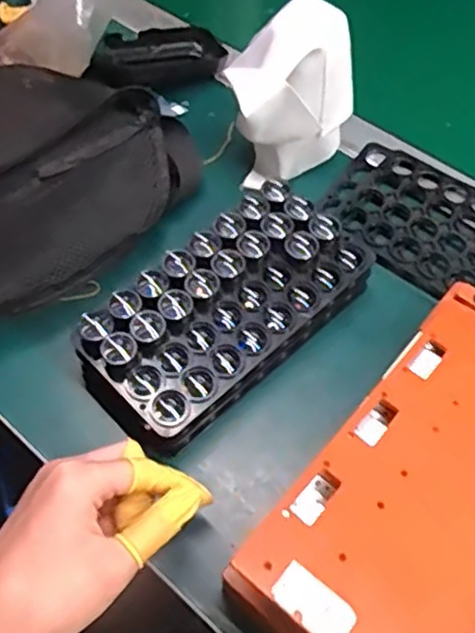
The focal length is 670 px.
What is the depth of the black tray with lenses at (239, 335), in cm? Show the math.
Endpoints: (102, 409), (329, 214)
Actual size ~ 20.4 cm
Size in pixels = sqrt((329 - 102)**2 + (409 - 214)**2) = 299 px
Depth = focal length * actual size / size in pixels = 670 * 20.4 / 299 = 45.7 cm
